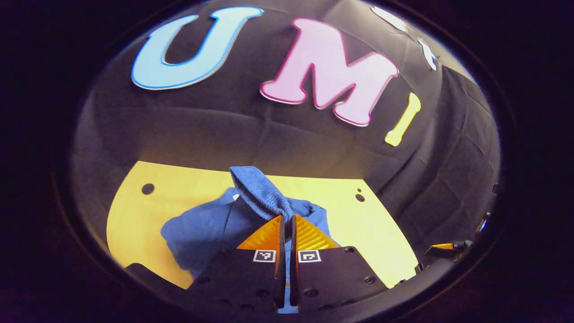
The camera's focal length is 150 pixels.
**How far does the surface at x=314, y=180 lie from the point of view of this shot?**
61.4 cm

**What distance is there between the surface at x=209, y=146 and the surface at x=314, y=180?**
44.7 cm

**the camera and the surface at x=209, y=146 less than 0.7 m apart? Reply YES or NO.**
YES

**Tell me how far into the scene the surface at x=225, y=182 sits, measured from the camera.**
47.7 cm

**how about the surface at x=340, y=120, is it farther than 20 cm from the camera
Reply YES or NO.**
YES

